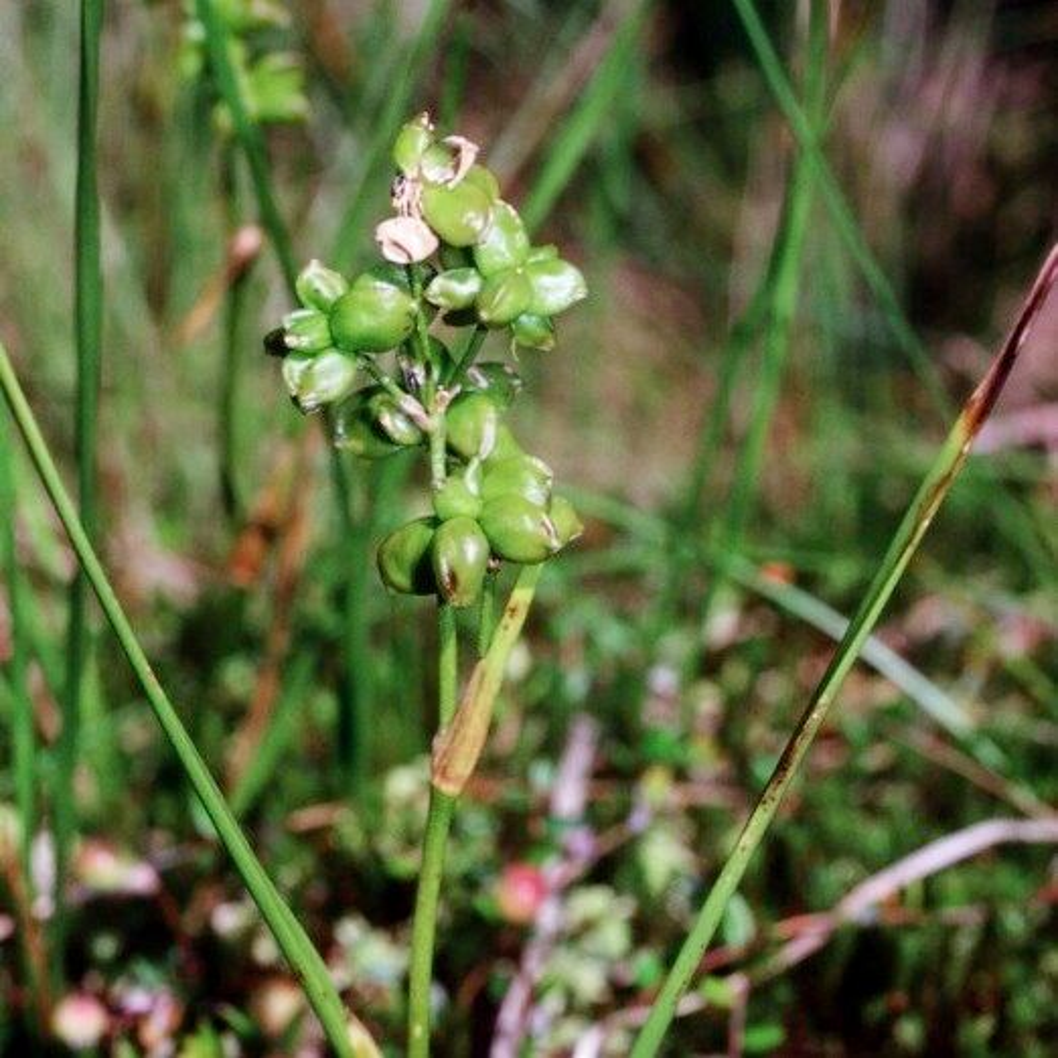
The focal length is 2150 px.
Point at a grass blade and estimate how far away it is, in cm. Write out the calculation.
Position in the image: (844, 657)
Edge pixels: (633, 1054), (1054, 252)
Apparent size = sqrt((1054 - 633)**2 + (1054 - 252)**2) = 906 px
Actual size ~ 7.3 cm
Depth = focal length * actual size / apparent size = 2150 * 7.3 / 906 = 17.3 cm
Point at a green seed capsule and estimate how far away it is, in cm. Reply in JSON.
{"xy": [461, 560], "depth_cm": 16.4}
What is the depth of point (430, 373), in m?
0.172
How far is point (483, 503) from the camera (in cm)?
17.0
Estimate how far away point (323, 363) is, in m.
0.168
